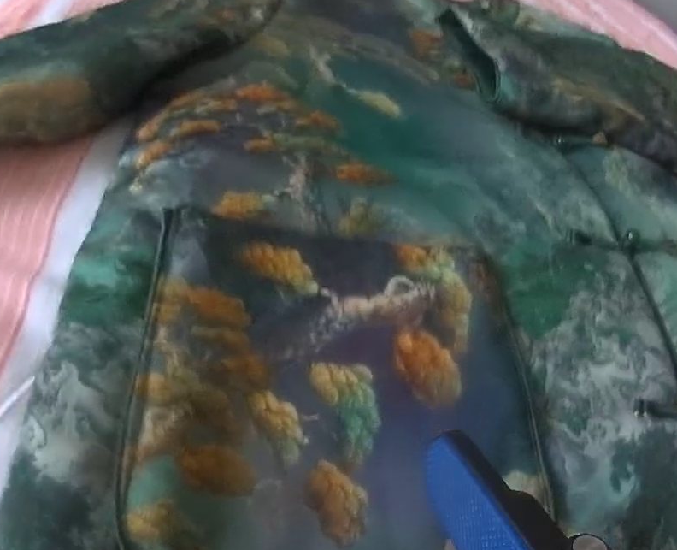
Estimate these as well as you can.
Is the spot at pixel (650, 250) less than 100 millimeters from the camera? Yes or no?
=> no
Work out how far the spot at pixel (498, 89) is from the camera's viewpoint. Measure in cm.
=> 37.2 centimeters
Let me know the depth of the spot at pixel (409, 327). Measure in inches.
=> 7.9 inches
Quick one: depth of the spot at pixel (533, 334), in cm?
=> 21.5 centimeters
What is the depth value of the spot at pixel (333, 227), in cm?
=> 22.6 centimeters
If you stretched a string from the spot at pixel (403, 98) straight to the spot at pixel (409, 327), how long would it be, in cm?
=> 18.1 centimeters
